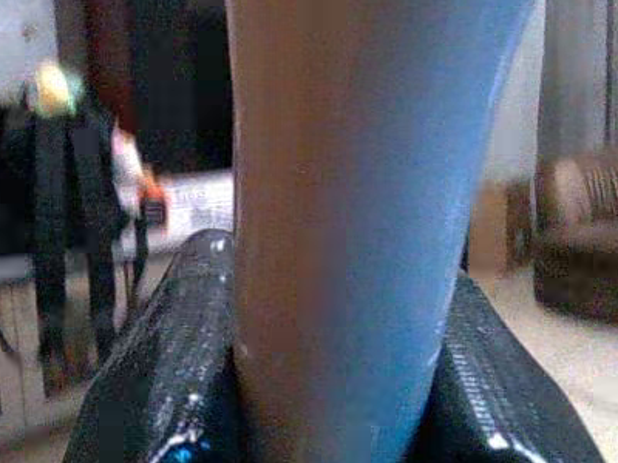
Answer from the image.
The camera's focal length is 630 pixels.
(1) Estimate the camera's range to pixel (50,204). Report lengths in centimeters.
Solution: about 89.4 centimeters
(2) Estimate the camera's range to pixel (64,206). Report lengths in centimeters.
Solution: about 91.2 centimeters
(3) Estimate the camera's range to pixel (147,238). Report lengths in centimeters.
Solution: about 104.3 centimeters
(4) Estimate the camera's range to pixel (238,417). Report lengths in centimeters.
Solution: about 6.1 centimeters
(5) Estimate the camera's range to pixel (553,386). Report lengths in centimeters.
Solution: about 6.6 centimeters
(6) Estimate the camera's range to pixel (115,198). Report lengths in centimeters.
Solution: about 101.2 centimeters
